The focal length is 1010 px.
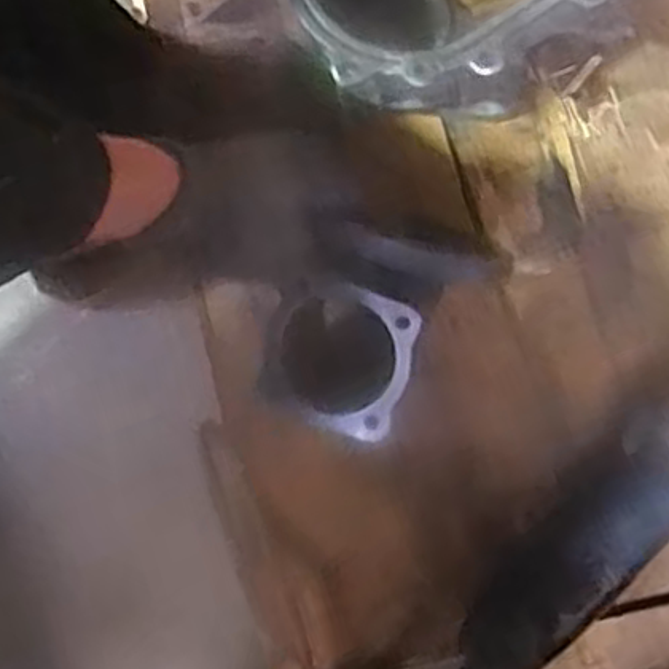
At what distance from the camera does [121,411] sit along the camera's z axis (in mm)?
797

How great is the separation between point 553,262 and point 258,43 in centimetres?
25.3

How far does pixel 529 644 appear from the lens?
0.623 meters

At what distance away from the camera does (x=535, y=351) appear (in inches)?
26.41

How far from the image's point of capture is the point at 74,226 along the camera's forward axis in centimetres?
42.1

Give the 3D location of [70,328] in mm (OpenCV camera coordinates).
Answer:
(-202, -6, 791)

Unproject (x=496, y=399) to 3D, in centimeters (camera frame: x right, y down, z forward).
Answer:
(10.6, 4.1, 66.9)

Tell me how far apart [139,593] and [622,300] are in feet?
1.426

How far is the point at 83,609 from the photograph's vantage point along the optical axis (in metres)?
0.824

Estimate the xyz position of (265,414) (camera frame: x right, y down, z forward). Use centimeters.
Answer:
(-4.4, 5.0, 67.2)

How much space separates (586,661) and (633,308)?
0.714 feet

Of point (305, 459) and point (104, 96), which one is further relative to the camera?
point (305, 459)

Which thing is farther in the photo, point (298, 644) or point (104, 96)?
point (298, 644)

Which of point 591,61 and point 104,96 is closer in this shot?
point 104,96

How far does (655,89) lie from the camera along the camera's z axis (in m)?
0.668

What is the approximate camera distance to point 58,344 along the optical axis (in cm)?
79.1

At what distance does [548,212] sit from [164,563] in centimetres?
40.7

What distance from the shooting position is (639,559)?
2.035 ft

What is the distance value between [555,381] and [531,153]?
15.2 cm

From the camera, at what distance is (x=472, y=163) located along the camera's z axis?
673mm

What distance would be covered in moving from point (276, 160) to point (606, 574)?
0.319 meters
